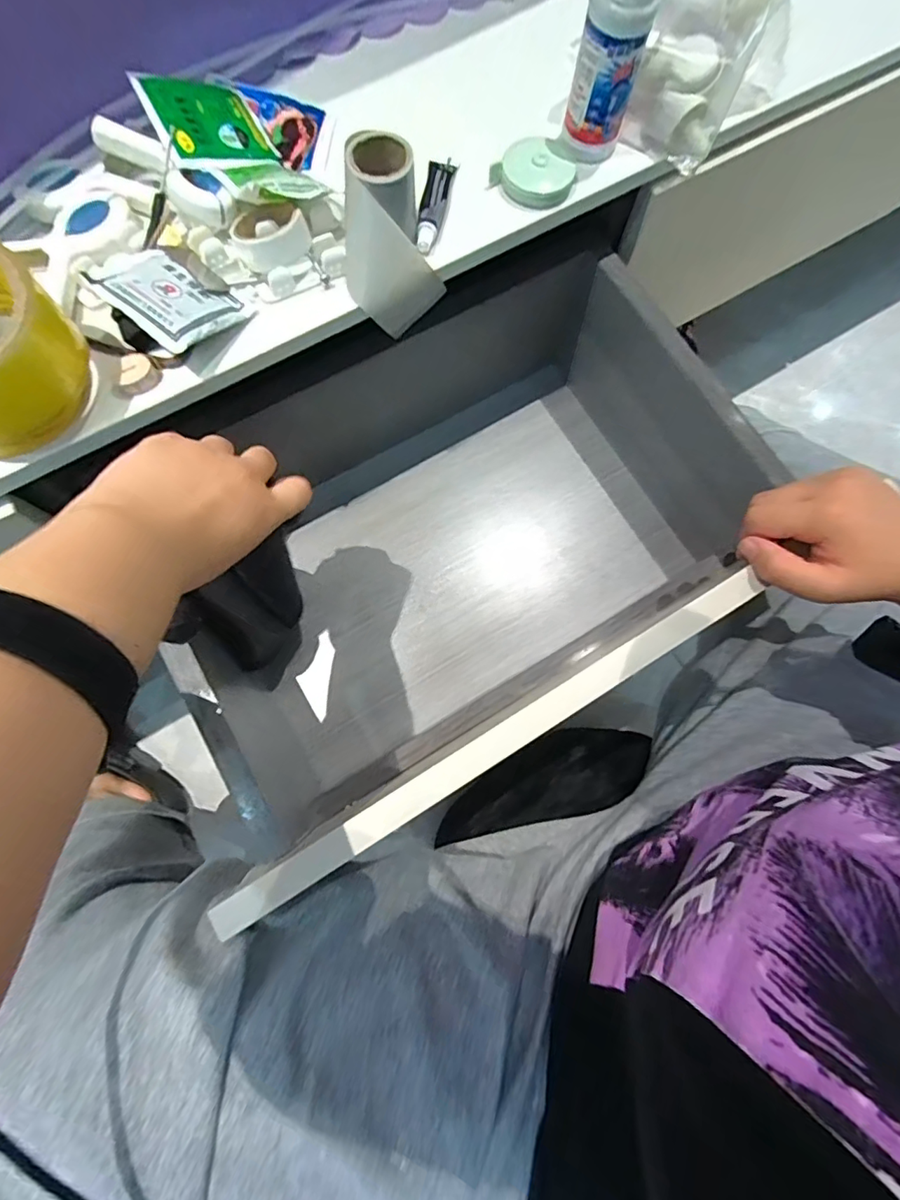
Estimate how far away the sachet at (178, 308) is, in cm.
30.8
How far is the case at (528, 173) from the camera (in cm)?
36.0
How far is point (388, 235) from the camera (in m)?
0.308
